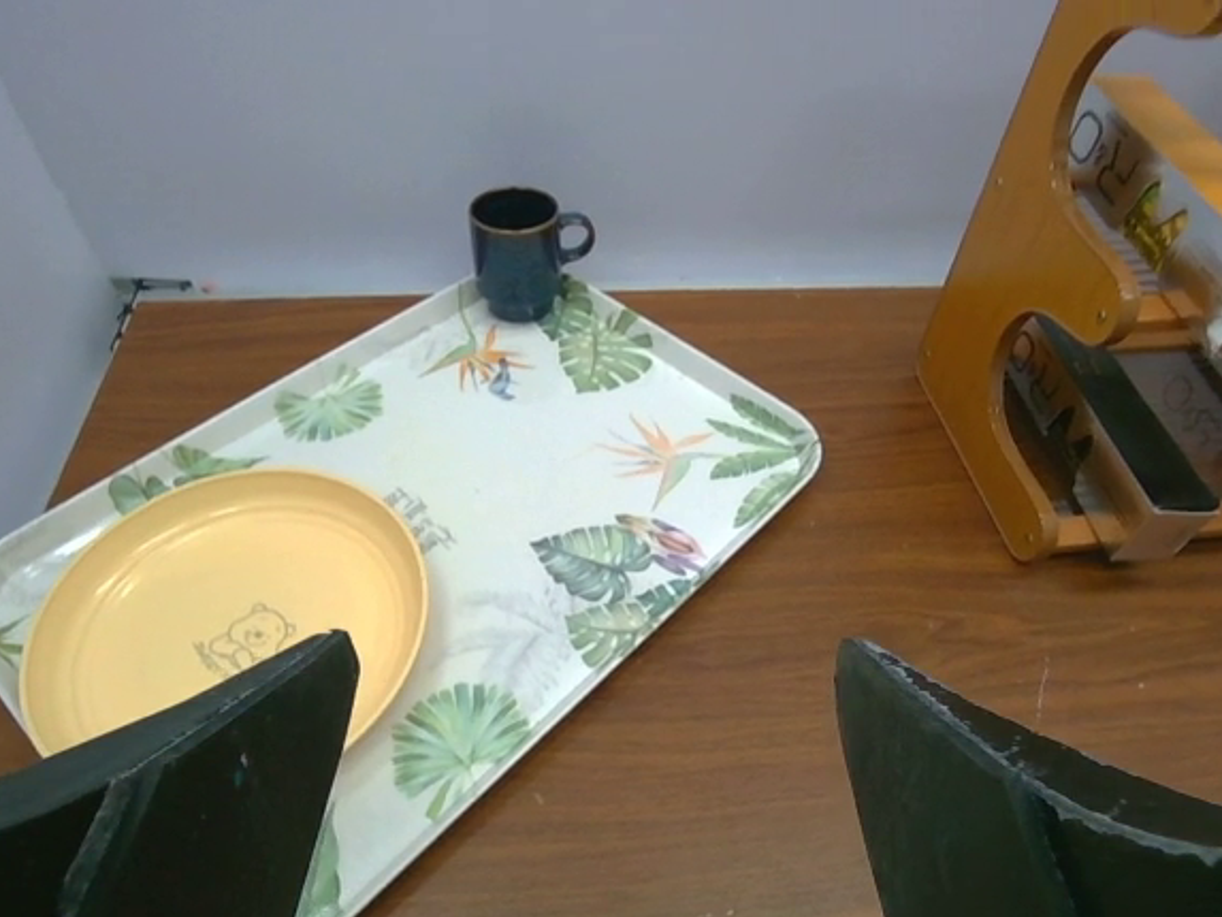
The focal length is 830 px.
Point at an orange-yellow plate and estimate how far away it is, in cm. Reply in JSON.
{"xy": [220, 606], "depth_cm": 45.1}
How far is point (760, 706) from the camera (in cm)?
44.4
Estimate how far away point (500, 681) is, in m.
0.438
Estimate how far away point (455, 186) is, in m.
0.624
